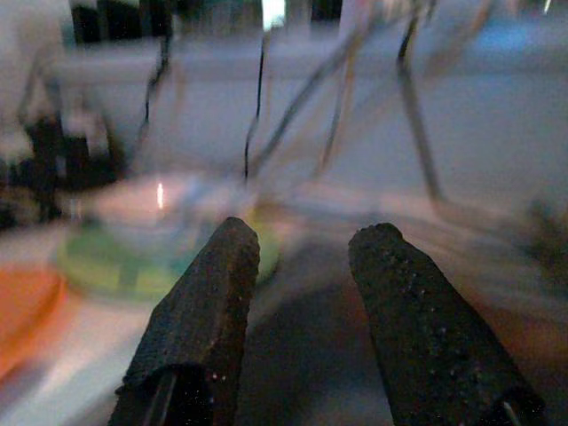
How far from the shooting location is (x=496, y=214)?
14.50 inches

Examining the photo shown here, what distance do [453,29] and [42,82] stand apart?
723 mm

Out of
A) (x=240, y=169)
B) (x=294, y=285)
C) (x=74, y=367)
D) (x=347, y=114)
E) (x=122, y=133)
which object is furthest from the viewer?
(x=122, y=133)

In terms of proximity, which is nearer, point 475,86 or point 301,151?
point 475,86

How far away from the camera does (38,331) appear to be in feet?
0.83

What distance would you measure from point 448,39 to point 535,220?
188 mm

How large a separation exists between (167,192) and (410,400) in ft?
1.27

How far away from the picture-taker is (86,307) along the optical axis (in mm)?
287

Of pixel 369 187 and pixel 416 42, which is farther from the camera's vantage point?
pixel 369 187

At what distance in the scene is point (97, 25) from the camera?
63.8 centimetres

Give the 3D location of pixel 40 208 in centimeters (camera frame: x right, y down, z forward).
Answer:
(-33.7, 0.1, 48.5)

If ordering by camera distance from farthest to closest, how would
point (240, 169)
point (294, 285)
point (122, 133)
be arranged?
1. point (122, 133)
2. point (240, 169)
3. point (294, 285)

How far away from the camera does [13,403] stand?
0.20 metres

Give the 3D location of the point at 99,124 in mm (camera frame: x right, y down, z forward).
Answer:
(-319, -144, 608)

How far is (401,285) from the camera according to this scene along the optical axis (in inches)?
2.86

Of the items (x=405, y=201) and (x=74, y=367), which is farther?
(x=405, y=201)

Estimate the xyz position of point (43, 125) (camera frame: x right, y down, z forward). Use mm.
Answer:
(-389, -133, 567)

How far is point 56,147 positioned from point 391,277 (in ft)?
2.04

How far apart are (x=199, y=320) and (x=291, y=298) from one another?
260 mm

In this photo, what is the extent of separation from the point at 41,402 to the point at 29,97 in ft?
2.17

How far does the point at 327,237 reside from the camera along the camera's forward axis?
425mm

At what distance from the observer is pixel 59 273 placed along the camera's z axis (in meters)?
0.31

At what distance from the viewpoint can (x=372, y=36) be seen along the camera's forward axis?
0.37 meters
